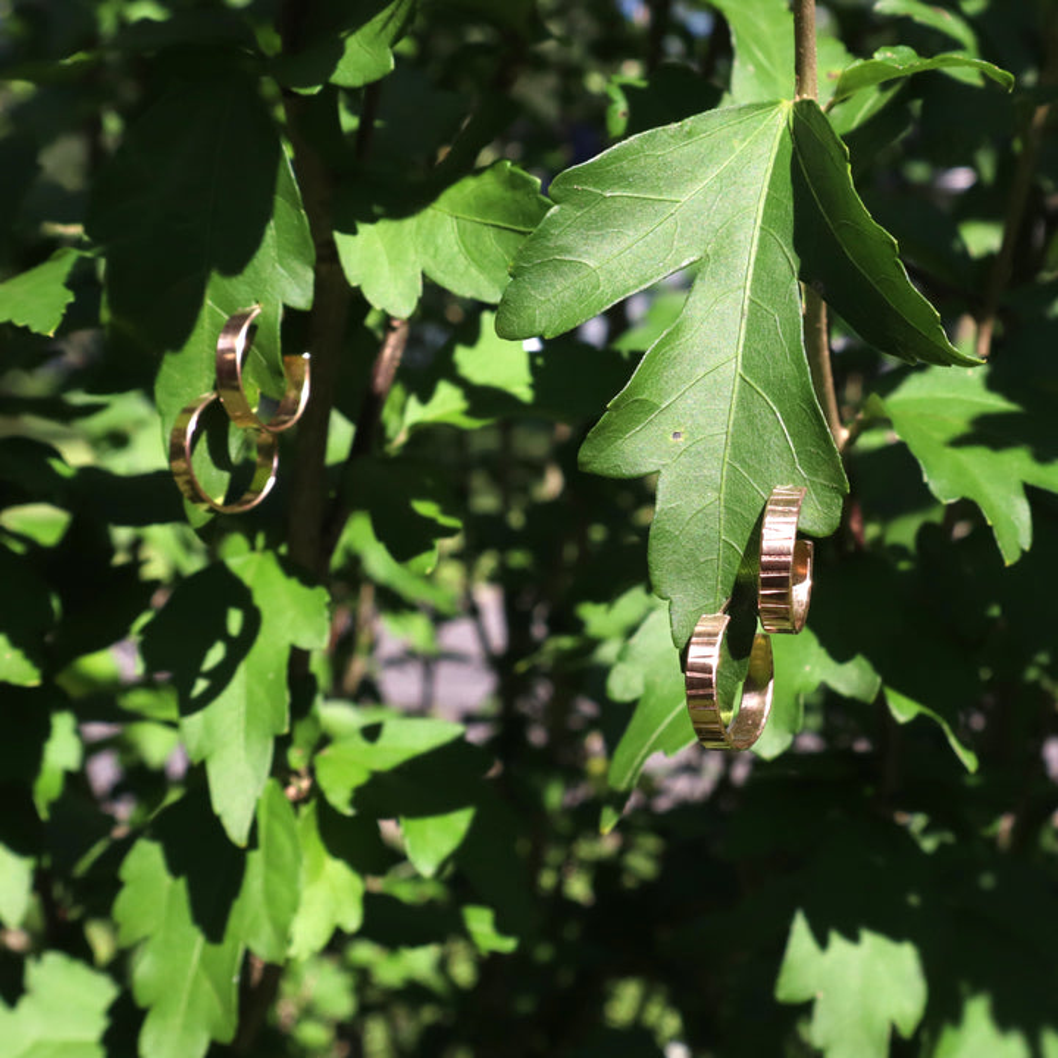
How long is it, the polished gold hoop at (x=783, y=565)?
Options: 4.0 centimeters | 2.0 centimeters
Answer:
2.0 centimeters
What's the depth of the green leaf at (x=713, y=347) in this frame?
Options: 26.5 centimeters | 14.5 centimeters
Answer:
26.5 centimeters
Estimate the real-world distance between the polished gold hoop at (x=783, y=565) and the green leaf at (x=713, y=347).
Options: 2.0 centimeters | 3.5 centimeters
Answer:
3.5 centimeters
